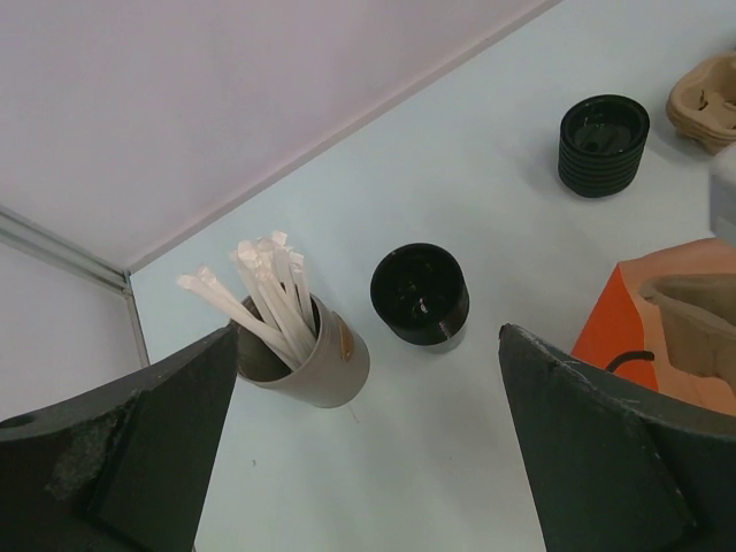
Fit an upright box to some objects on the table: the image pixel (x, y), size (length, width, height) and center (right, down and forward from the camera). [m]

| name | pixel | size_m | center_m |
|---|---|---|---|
| black cup | [420, 291] | [0.090, 0.088, 0.137] | [0.066, 0.040, 0.485] |
| black ribbed cup | [603, 139] | [0.092, 0.087, 0.086] | [0.273, -0.145, 0.529] |

